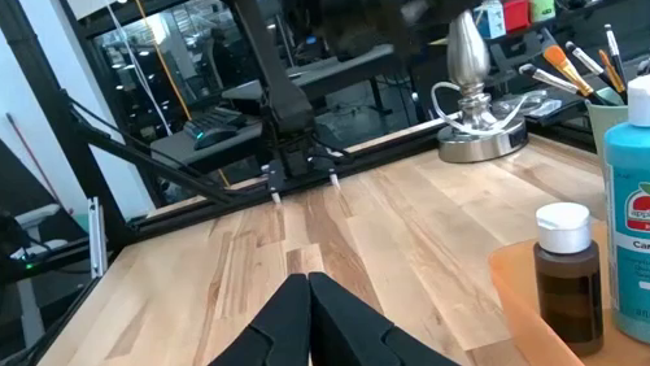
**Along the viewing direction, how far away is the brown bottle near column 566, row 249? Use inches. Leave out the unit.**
9.7

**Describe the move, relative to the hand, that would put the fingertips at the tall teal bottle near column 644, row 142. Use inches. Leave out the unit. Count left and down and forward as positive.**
[-7.2, -0.6, 4.8]

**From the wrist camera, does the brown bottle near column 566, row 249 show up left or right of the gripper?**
right

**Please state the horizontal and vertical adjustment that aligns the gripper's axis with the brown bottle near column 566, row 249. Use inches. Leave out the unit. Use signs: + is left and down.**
[-6.4, 2.0]

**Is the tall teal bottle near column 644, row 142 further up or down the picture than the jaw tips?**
up

